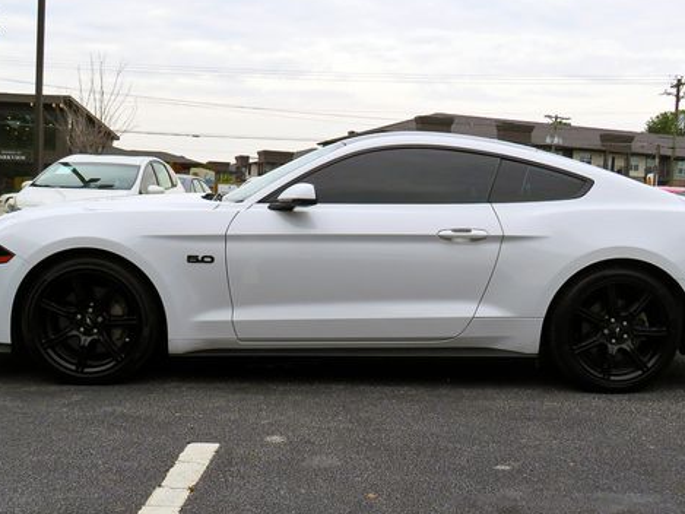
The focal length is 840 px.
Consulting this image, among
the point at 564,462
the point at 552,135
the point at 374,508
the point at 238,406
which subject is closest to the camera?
the point at 374,508

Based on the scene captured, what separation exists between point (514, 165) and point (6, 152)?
51.8 meters

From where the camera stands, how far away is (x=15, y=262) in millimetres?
4637

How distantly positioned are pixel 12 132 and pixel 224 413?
5194 cm

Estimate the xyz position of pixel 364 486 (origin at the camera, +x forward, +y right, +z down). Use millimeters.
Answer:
(3198, 84, 882)

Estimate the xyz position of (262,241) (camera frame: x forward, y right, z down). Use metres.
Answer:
(4.65, -0.44, -0.08)

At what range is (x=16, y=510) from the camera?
9.59ft

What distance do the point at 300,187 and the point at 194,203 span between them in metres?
0.70

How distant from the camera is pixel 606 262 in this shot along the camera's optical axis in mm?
4744

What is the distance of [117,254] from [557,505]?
2734mm

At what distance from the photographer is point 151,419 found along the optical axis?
407cm

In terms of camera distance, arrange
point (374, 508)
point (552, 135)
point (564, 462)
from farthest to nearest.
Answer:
point (552, 135)
point (564, 462)
point (374, 508)

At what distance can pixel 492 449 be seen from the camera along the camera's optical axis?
12.1 ft

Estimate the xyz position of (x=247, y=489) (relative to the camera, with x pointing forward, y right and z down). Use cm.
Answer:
(315, -36, 88)

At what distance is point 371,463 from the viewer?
3.48 m

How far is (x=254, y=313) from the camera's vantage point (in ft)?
15.3

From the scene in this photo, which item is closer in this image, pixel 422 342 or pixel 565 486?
pixel 565 486

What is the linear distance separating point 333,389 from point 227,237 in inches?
41.1

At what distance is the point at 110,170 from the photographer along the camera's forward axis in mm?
12178

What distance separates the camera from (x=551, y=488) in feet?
10.6

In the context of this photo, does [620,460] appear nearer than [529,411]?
Yes

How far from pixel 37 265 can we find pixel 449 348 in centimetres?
233

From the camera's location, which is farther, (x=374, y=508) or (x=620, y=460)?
(x=620, y=460)
